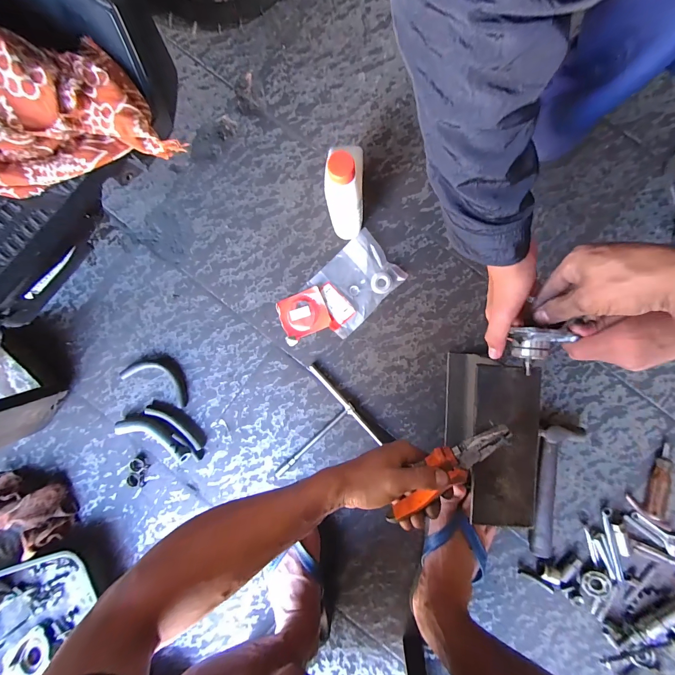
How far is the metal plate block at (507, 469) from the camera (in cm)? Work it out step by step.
Opposite edges: (494, 360), (489, 525)
Actual span across the view ≈ 23.3 cm
Span in the image = √((494 − 489)² + (525 − 360)²) = 165 px
Focal length ≈ 330 px
Depth = focal length × actual span ÷ span in the image = 330 × 23.3 ÷ 165 = 46.6 cm
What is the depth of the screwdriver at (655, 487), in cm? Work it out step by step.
Opposite edges: (667, 442), (653, 518)
Actual span across the view ≈ 11.9 cm
Span in the image = √((667 − 653)² + (518 − 442)²) = 77 px
Depth = focal length × actual span ÷ span in the image = 330 × 11.9 ÷ 77 = 51.0 cm
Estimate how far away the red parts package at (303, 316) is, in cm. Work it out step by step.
Opposite edges: (280, 323), (326, 304)
Actual span across the view ≈ 8.4 cm
Span in the image = √((326 − 280)² + (323 − 304)²) = 50 px
Depth = focal length × actual span ÷ span in the image = 330 × 8.4 ÷ 50 = 55.4 cm
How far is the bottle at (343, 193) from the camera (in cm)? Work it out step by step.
Opposite edges: (343, 147), (343, 239)
Actual span across the view ≈ 12.5 cm
Span in the image = 239 − 147 = 92 px
Depth = focal length × actual span ÷ span in the image = 330 × 12.5 ÷ 92 = 44.8 cm
